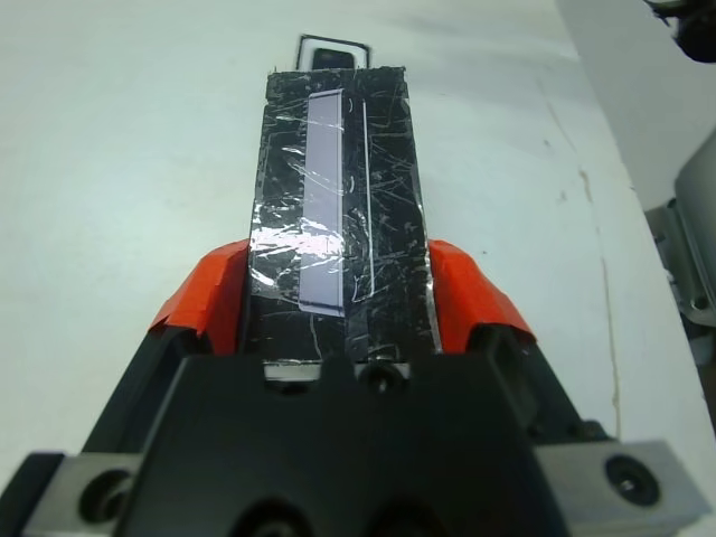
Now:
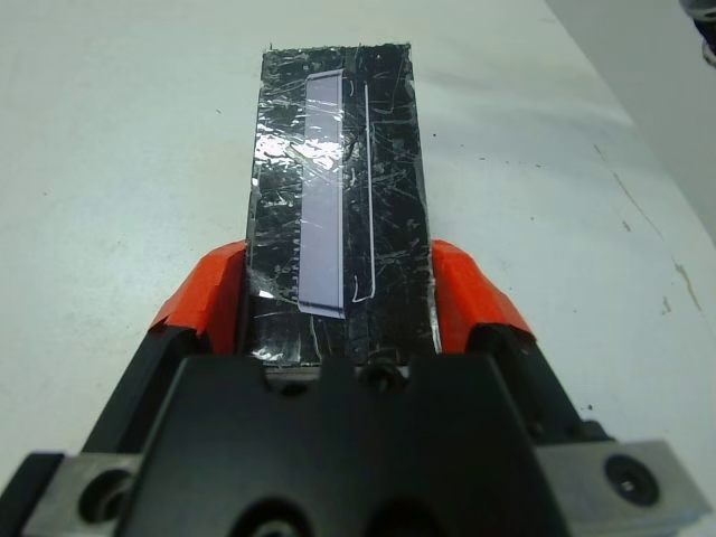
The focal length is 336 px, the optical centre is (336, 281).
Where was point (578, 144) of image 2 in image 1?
[528, 81]
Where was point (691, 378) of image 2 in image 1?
[567, 242]
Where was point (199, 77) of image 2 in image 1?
[228, 34]
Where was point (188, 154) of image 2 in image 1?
[229, 96]
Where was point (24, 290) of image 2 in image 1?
[146, 183]
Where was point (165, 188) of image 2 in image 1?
[217, 121]
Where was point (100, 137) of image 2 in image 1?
[167, 84]
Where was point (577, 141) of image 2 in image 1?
[527, 79]
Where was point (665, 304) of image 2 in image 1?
[562, 198]
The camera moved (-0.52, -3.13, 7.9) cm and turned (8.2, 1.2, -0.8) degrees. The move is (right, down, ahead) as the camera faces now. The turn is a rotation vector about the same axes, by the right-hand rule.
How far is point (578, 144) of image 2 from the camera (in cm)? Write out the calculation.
In image 1: (528, 81)
Lens distortion: small
Without the rotation = (528, 81) rotated by (-8.2, -1.2, 0.8) degrees = (508, 146)
Disparity in x = 508 - 578 = -70 px
Pixels from centre = 508 - 336 = 172 px
Depth = (focal length * move right - pixels from centre * move ahead) / disparity = (336 * (-0.52) - 172 * 7.9) / (-70) = (-174.72 - 1358.8) / (-70) = -1533.52 / (-70) = 21.9 cm
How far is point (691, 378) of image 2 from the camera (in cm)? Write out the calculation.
In image 1: (567, 242)
Lens distortion: too large to triangulate
Depth: about 13.0 cm
